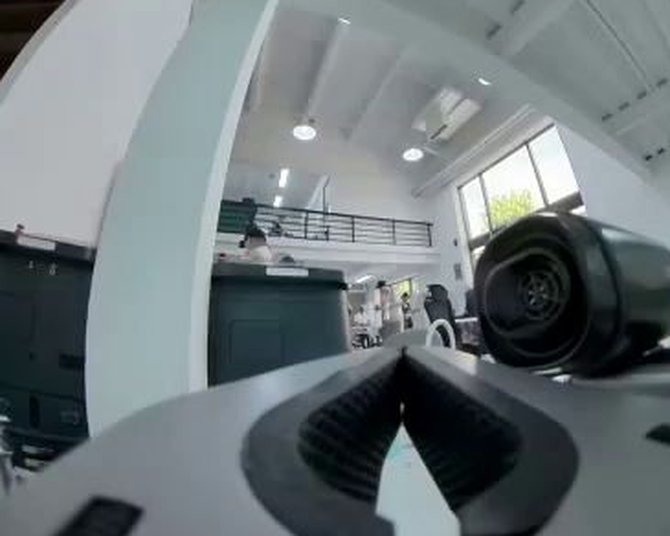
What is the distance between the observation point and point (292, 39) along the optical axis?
3.697m

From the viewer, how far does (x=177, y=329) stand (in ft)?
1.672

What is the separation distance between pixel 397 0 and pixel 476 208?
5742 millimetres

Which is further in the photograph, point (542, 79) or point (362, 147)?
point (362, 147)

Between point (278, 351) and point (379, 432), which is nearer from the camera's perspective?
point (379, 432)

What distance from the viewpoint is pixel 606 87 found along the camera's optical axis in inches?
52.21

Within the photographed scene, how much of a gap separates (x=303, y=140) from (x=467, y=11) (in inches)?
205.72

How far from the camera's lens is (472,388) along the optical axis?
72 millimetres

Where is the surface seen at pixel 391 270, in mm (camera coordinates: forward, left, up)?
(7136, -1461, -93)

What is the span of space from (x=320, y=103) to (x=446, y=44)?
14.857 feet

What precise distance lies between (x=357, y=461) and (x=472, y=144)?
6168 millimetres

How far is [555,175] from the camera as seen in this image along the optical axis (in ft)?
12.692

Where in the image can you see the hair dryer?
(573, 292)

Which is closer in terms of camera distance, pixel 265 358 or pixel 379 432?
pixel 379 432

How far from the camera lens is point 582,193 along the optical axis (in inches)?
132.30

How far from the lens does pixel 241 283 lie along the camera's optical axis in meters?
0.839

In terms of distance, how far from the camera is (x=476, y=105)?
4388 millimetres

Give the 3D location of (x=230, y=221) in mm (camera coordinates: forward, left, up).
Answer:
(5815, 2227, 931)
